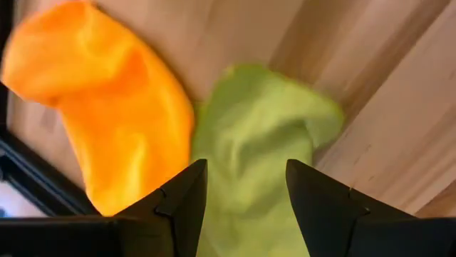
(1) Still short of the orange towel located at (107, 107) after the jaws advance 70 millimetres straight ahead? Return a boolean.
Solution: true
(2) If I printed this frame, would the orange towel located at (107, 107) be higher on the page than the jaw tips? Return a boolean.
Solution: true
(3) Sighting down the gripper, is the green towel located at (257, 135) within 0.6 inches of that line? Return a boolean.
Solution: false
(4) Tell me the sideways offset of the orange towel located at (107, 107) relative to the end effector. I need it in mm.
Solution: 155 millimetres to the left
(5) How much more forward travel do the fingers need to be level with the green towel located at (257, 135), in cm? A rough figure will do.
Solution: about 10 centimetres
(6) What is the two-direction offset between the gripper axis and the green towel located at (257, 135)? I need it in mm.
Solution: 15 millimetres to the right, then 22 millimetres down
